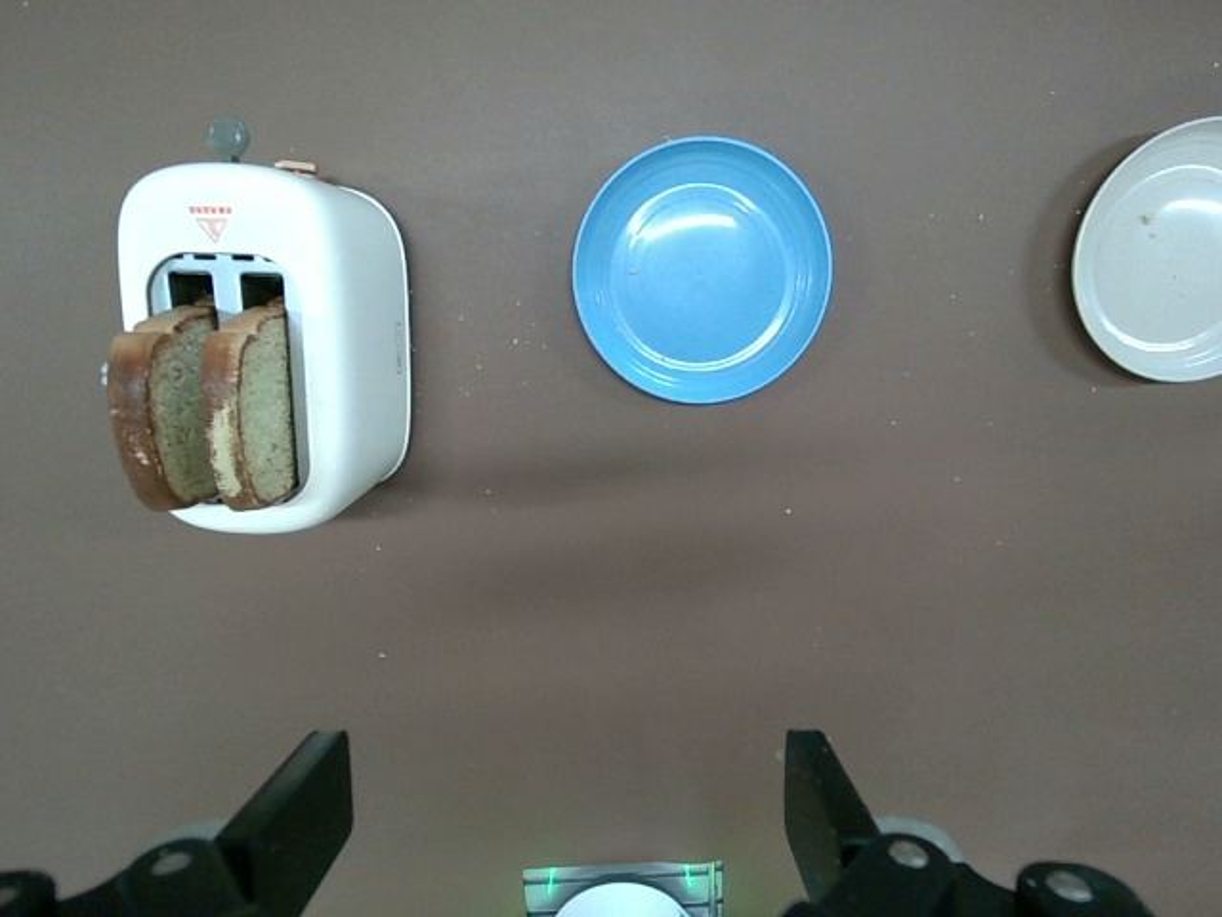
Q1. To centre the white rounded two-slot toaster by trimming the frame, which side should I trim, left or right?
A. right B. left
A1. A.

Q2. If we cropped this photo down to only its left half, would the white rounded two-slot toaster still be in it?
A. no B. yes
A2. B.

